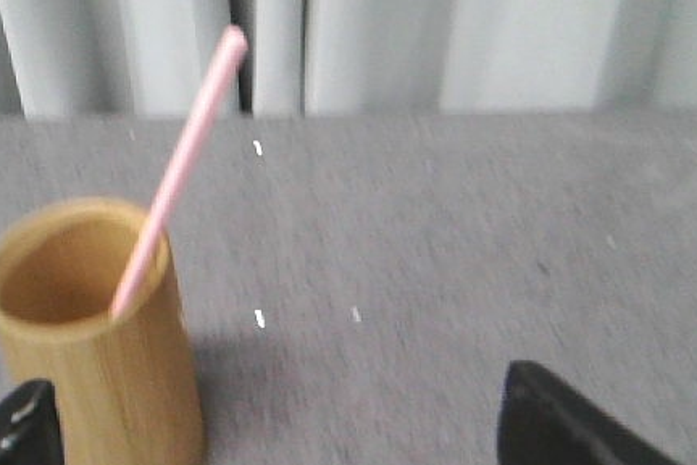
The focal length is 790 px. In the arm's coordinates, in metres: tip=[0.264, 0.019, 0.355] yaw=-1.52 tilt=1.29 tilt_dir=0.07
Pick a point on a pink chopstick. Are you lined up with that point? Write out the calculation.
Pink chopstick: pixel (231, 52)
Going straight down, the gripper lands: below the image
Error right in the image ≈ -0.023 m
Error up in the image ≈ 0.202 m
Image right, in the arm's axes = (cos(yaw), sin(yaw)) = (cos(-1.52), sin(-1.52)) = (0.051, -0.999)
Image up, in the arm's axes = (-sin(yaw), cos(yaw)) = (0.999, 0.051)
Move = error right * image right + error up * image up = -0.023 * (0.051, -0.999) + 0.202 * (0.999, 0.051) = (0.201, 0.033) m
Goal = tip + move = (0.264, 0.019) + (0.201, 0.033) = (0.465, 0.052) m
Distance to move = sqrt(0.201^2 + 0.033^2) = 0.204 m
Lined up (within 0.02 m)? 0.204 >= 0.02, so no
